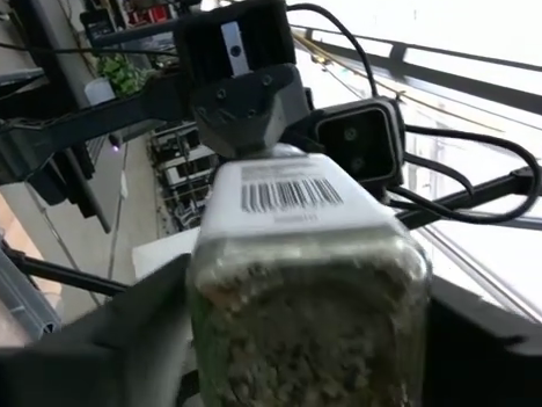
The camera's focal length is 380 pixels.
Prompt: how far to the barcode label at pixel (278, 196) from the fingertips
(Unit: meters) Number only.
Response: 0.027

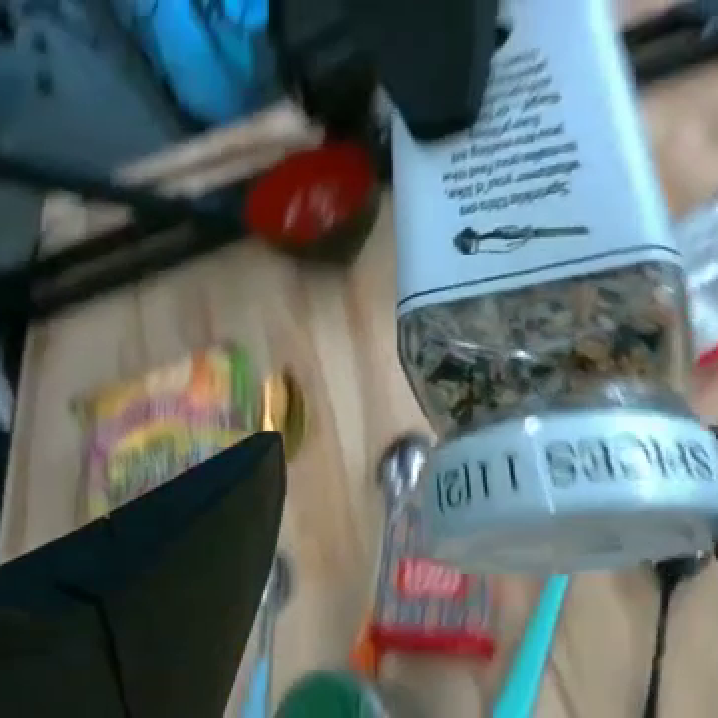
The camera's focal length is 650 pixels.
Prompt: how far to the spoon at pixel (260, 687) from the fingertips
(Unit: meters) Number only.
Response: 0.346

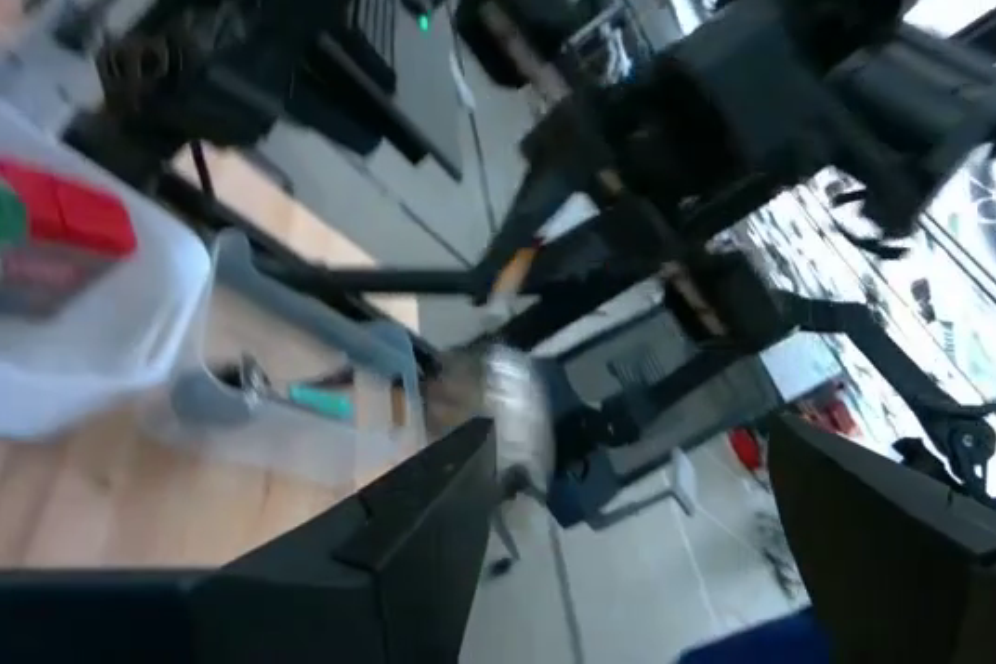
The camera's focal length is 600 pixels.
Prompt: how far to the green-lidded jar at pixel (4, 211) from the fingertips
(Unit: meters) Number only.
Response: 0.319

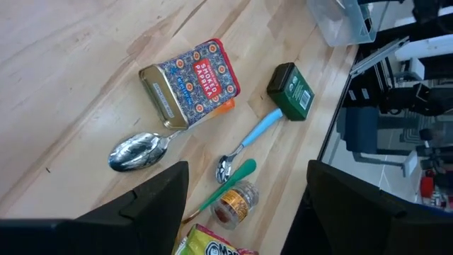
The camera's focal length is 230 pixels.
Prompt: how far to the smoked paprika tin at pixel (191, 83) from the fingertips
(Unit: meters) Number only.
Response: 0.130

